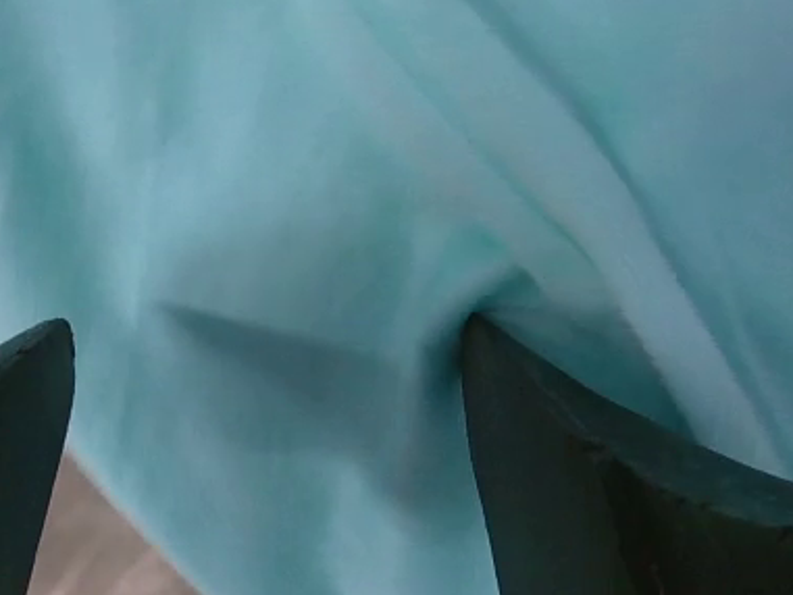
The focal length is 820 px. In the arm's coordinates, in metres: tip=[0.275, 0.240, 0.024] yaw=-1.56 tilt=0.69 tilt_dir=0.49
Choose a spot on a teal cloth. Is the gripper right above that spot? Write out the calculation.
Teal cloth: pixel (261, 63)
Where the gripper would land: (287, 321)
Gap right in the image ≈ -0.005 m
Gap up in the image ≈ 0.048 m
Image right, in the arm's axes = (cos(yaw), sin(yaw)) = (cos(-1.56), sin(-1.56)) = (0.011, -1.000)
Image up, in the arm's axes = (-sin(yaw), cos(yaw)) = (1.000, 0.011)
Move = gap right * image right + gap up * image up = -0.005 * (0.011, -1.000) + 0.048 * (1.000, 0.011) = (0.048, 0.006) m
Goal = tip + move = (0.275, 0.240) + (0.048, 0.006) = (0.323, 0.246) m
Distance to move = sqrt(0.048^2 + 0.006^2) = 0.048 m
Lined up (within 0.02 m)? 0.048 >= 0.02, so no
